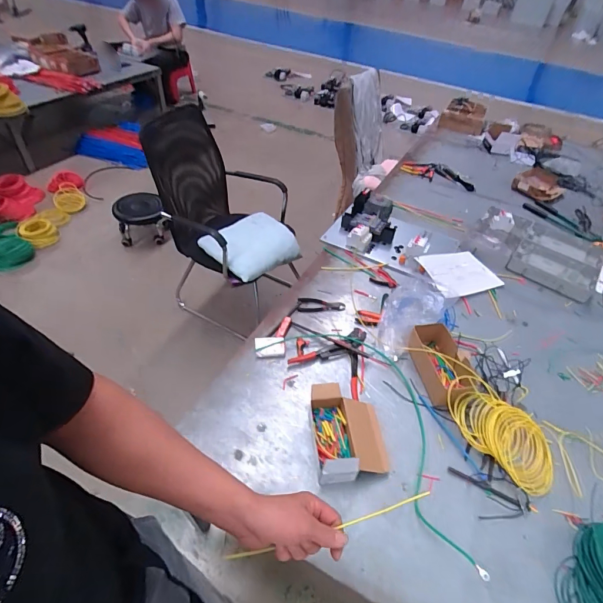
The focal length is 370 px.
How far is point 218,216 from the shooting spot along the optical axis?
6.195 feet

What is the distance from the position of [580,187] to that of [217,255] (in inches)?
74.12

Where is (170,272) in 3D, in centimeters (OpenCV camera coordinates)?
(-71.5, -15.7, 208.3)

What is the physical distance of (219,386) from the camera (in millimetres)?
1006

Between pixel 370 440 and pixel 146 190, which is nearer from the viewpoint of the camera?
pixel 370 440

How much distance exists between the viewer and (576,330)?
1.190m

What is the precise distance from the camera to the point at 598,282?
1348mm

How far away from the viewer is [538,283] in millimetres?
1347

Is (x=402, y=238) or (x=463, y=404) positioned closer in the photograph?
(x=463, y=404)

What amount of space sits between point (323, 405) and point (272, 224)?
1049 mm

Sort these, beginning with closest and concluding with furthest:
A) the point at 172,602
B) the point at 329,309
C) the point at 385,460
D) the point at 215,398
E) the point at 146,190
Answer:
the point at 172,602 → the point at 385,460 → the point at 215,398 → the point at 329,309 → the point at 146,190

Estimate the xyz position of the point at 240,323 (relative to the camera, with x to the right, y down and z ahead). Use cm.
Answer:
(-30.8, 11.3, 193.2)

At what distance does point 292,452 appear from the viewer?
901 mm

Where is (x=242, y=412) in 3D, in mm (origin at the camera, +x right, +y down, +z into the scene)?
(-152, 286, 967)

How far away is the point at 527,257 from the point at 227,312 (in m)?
1.389

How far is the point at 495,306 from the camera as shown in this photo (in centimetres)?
128.6

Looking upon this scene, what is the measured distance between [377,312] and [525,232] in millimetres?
829

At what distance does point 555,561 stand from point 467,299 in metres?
0.766

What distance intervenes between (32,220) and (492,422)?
8.539ft

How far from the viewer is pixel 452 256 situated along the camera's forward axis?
1436 millimetres

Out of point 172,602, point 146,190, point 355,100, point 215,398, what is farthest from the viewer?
point 146,190

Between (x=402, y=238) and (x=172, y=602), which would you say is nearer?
(x=172, y=602)

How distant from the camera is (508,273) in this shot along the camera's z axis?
1398 mm
